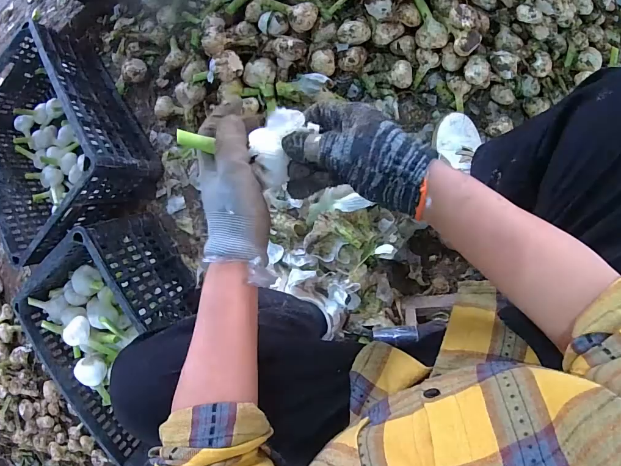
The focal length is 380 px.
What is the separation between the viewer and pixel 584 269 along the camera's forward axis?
22.5 centimetres

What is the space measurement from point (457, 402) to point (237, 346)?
178mm

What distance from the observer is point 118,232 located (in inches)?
24.27

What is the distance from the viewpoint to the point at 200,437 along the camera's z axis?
25.4cm

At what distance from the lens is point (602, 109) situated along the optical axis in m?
0.26

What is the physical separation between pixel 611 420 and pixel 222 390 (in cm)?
27.3

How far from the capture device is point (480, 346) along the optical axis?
314 mm

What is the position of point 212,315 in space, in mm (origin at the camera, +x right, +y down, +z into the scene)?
(-79, 66, 292)

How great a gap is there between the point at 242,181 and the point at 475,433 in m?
0.25

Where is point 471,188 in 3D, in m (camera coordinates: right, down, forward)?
(0.118, -0.035, 0.259)

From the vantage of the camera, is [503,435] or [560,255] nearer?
[503,435]

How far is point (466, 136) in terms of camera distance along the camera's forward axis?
60.6cm

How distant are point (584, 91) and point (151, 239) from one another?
2.385 feet

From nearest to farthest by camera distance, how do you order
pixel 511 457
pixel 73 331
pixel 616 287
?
pixel 511 457 < pixel 616 287 < pixel 73 331

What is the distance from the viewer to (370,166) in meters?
0.27

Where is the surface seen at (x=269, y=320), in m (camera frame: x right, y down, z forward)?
(-0.059, 0.123, 0.518)

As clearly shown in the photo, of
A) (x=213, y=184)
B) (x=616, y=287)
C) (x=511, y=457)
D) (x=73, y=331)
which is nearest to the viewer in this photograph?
(x=511, y=457)

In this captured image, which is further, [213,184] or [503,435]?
[213,184]

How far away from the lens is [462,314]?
353 millimetres

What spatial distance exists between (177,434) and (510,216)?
31.0 centimetres

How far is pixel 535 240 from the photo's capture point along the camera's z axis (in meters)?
0.24

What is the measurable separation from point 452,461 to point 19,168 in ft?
3.17

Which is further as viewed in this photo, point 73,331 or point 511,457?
point 73,331
